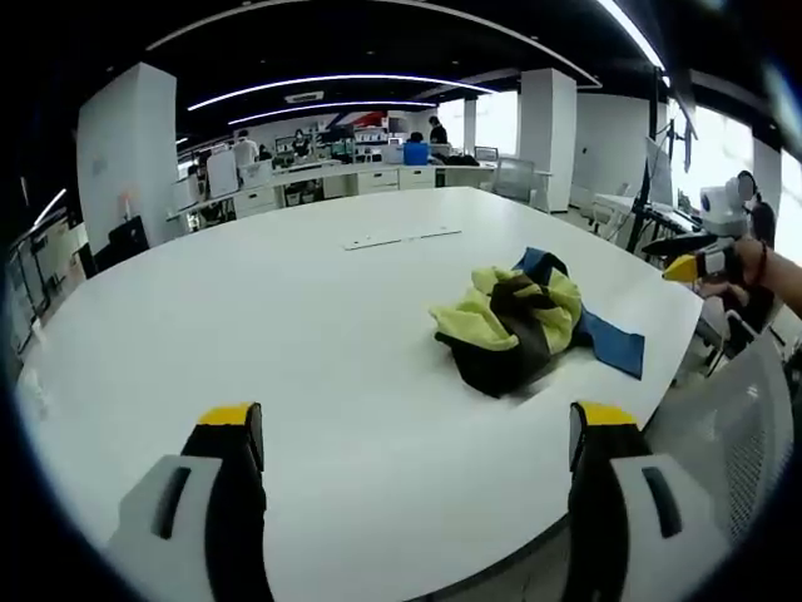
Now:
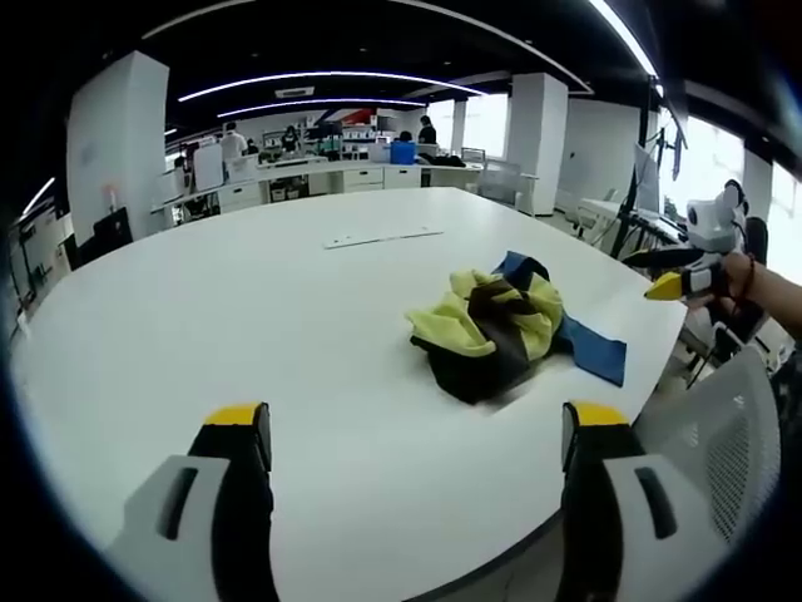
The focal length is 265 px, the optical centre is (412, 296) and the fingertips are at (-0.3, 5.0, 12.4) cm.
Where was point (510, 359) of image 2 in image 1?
[533, 353]
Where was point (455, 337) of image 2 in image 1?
[479, 332]
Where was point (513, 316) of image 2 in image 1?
[534, 311]
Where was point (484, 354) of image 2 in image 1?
[507, 348]
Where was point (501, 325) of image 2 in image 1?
[523, 319]
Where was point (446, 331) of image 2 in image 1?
[470, 326]
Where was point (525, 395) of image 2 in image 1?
[547, 388]
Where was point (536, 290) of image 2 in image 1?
[556, 285]
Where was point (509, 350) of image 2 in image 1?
[531, 344]
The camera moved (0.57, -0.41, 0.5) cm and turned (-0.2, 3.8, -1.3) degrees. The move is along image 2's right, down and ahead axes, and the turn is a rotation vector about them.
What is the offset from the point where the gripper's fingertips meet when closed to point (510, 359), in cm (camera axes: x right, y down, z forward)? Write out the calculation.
Same point in image 1: (533, 353)
Lens distortion: small
Without the rotation = (533, 353) rotated by (0.2, -3.8, 1.3) degrees = (511, 353)
Disparity in y = 353 − 359 = -6 px, too small to triangulate
Estimated depth ≈ 24.3 cm
Right of the camera ≈ 9.6 cm
Down from the camera ≈ 6.2 cm
From the fingertips = (right, down, depth) − fingertips = (9.6, 6.2, 24.3) − (-0.3, 5.0, 12.4) = (9.9, 1.2, 11.9) cm
Between the fingers? no
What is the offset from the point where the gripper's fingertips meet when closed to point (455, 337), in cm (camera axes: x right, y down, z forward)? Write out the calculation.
Same point in image 1: (479, 332)
Lens distortion: small
Without the rotation = (479, 332) rotated by (0.2, -3.8, 1.3) degrees = (460, 332)
Disparity in x = 460 − 455 = 5 px, too small to triangulate
Estimated depth ≈ 25.7 cm
Right of the camera = (x − centre x) × depth ÷ focal length = (455 − 412) × 25.7 ÷ 265 = 4.2 cm
Down from the camera = (y − centre y) × depth ÷ focal length = (337 − 296) × 25.7 ÷ 265 = 4.0 cm
From the fingertips = (right, down, depth) − fingertips = (4.2, 4.0, 25.7) − (-0.3, 5.0, 12.4) = (4.5, -1.0, 13.3) cm
Between the fingers? no
